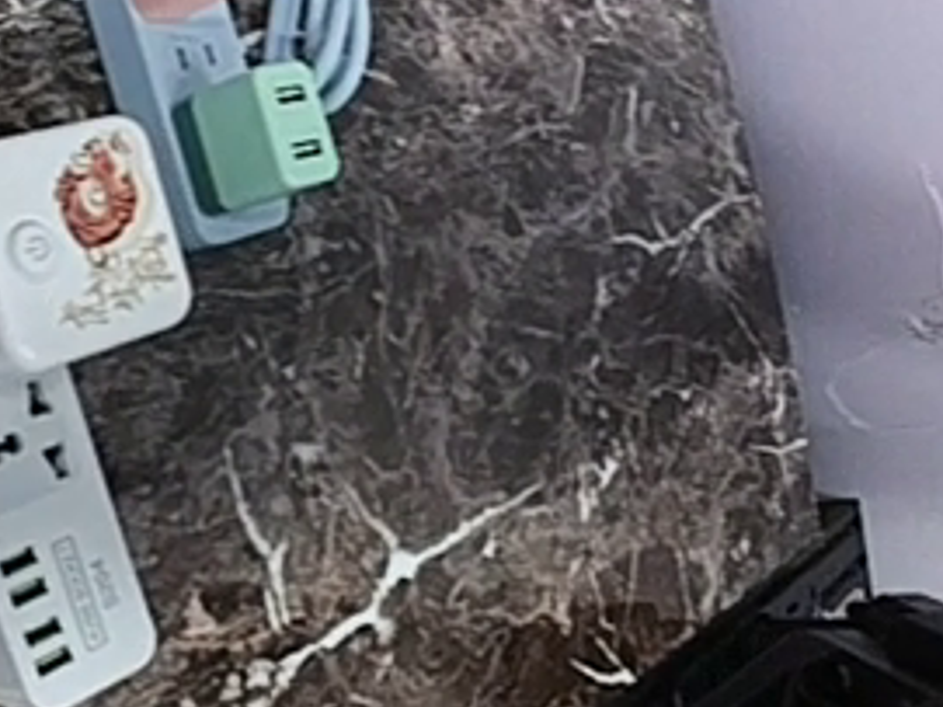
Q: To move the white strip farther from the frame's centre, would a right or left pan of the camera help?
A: right
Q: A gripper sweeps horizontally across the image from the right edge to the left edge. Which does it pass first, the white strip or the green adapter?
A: the green adapter
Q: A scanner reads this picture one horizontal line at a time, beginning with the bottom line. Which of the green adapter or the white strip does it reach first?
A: the white strip
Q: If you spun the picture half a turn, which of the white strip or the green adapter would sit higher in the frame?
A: the white strip
